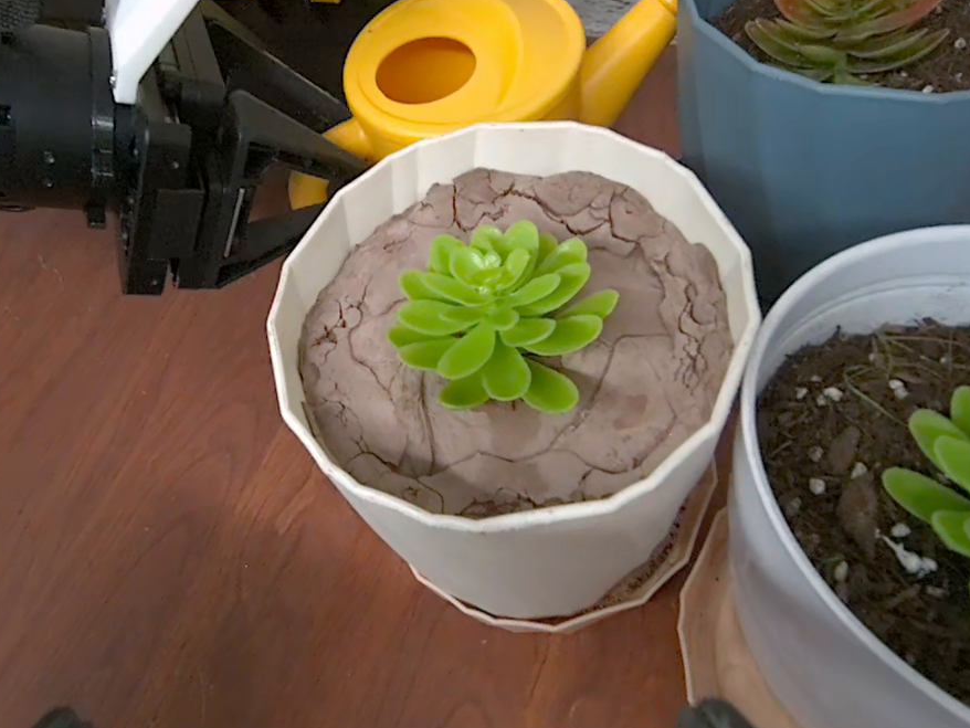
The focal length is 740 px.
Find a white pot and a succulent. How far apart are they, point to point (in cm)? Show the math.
White pot: pixel (526, 566), depth ~ 20.4 cm
Succulent: pixel (488, 313), depth ~ 21.4 cm
Offset in the image plane ~ 6.6 cm
Depth offset = 21.4 - 20.4 = 1.0 cm
Straight-line distance = sqrt(offset in the image plane**2 + depth offset**2) = sqrt(6.6**2 + 1.0**2) = 6.7 cm
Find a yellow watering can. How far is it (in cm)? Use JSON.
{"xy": [474, 50], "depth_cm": 28.9}
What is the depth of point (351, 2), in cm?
32.6
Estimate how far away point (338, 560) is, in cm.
31.5
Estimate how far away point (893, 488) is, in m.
0.188
